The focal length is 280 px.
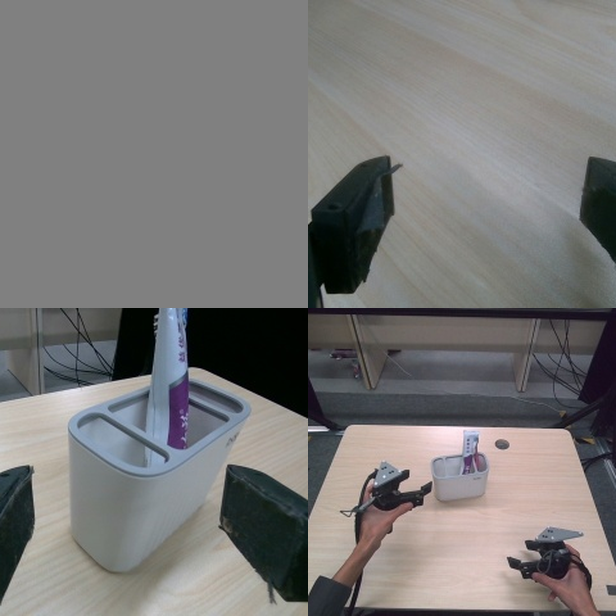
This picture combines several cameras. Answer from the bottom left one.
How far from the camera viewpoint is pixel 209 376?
2.043ft

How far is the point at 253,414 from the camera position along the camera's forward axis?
511 millimetres

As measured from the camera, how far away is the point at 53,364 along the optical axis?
2031 mm

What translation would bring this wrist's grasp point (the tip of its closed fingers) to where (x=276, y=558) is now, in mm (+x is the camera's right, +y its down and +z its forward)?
(42, 18, -33)

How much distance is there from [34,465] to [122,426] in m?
0.16

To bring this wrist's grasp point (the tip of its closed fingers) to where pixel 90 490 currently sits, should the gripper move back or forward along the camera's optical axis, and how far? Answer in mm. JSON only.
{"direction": "forward", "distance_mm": 64}

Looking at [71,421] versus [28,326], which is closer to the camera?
[71,421]

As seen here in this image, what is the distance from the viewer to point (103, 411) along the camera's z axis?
0.19 meters

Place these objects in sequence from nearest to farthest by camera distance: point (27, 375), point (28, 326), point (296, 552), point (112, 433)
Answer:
point (296, 552) → point (112, 433) → point (28, 326) → point (27, 375)

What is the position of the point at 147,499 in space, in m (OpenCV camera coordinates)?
(-0.005, 0.022, 0.164)

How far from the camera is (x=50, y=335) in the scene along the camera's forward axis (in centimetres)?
148.7

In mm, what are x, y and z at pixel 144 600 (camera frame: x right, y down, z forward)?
(-8, 105, 213)

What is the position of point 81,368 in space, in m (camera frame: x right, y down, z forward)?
(-0.546, -0.702, 2.036)

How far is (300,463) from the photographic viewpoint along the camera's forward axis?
1.368 feet

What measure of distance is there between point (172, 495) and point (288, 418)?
405mm

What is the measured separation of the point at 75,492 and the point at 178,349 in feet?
0.42

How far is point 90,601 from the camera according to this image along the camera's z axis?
0.658 feet

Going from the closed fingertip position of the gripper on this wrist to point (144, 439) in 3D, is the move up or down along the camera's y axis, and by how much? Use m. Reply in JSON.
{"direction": "up", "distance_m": 0.022}

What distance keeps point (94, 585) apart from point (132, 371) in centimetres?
147.1

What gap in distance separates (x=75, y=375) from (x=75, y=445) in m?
2.01

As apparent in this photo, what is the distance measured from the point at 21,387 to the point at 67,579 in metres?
1.89

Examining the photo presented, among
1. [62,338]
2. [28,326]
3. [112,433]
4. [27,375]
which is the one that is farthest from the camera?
[27,375]

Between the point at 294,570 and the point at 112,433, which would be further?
the point at 112,433

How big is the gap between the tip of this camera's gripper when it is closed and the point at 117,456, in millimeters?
91

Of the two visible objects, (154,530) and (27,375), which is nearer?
(154,530)

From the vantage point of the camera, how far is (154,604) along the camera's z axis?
212 mm

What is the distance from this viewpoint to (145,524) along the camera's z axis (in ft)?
0.60
